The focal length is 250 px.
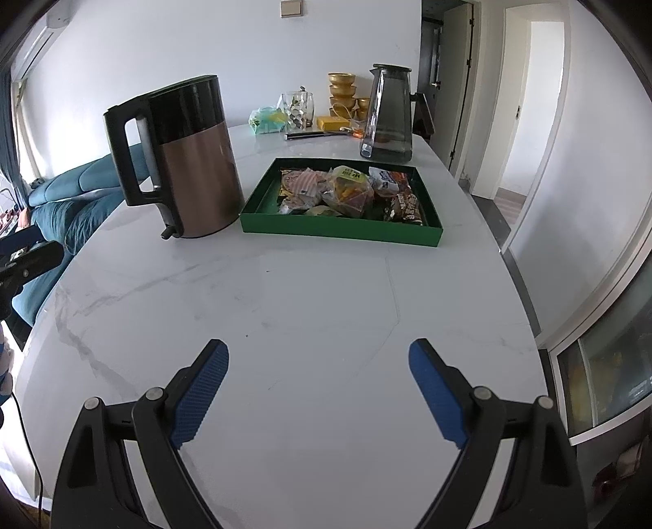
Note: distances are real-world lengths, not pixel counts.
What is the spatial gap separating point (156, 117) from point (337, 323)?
0.336 meters

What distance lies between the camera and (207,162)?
295 mm

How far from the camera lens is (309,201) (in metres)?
0.371

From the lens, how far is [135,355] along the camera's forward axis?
0.224 meters

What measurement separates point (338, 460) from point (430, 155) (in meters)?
0.716

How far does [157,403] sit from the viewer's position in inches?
2.41

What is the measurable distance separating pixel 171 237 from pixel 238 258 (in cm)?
14.4

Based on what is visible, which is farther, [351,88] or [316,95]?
[316,95]

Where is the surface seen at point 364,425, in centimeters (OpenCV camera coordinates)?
(3.9, 13.7, 19.2)

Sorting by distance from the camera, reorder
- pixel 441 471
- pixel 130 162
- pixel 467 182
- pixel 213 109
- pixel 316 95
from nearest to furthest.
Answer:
1. pixel 441 471
2. pixel 130 162
3. pixel 213 109
4. pixel 316 95
5. pixel 467 182

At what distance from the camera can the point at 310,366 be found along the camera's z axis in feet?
0.759

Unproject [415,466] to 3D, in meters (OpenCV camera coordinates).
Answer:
(0.084, 0.173, 0.161)

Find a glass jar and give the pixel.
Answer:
(298, 110)

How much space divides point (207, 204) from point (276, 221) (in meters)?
0.108

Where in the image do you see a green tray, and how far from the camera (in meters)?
(338, 234), 0.349 meters

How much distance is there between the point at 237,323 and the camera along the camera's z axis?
261 mm

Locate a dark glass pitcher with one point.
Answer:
(387, 114)

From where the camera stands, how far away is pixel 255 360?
234 millimetres

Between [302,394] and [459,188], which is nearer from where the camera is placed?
[302,394]

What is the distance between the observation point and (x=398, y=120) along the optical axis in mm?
472
